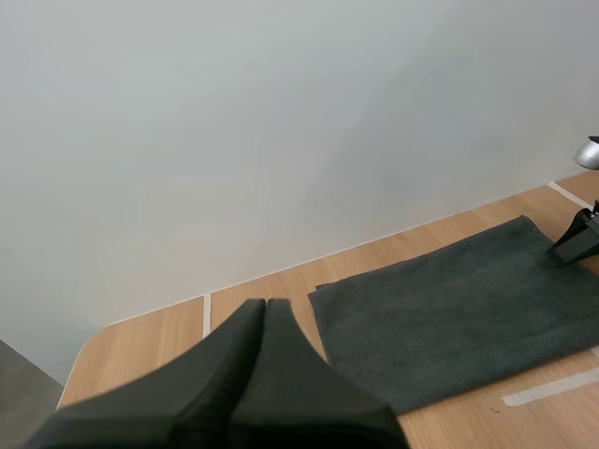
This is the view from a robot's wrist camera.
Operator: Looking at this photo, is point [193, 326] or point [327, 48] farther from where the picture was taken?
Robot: point [193, 326]
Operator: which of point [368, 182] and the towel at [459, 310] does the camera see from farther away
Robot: point [368, 182]
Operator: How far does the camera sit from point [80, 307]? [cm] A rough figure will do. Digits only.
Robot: 58
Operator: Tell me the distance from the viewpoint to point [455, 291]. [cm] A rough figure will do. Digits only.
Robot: 48
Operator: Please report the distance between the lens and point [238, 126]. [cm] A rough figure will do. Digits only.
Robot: 46
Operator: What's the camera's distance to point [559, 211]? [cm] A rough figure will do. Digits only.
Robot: 55
